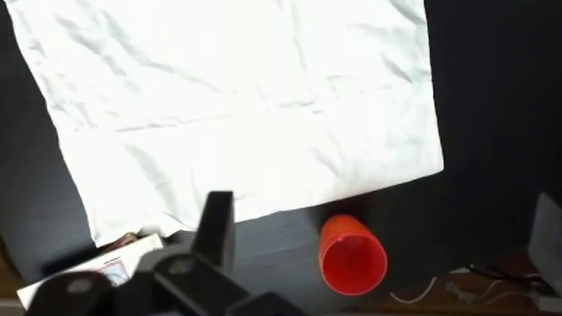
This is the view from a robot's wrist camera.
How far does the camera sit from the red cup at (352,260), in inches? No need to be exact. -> 28 in.
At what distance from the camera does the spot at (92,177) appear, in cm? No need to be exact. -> 70 cm.
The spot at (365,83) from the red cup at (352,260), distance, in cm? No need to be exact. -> 22 cm.
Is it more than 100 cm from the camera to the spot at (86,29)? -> Nope.
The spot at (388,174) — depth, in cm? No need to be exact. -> 71 cm.
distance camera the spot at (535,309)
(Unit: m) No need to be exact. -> 1.32 m.
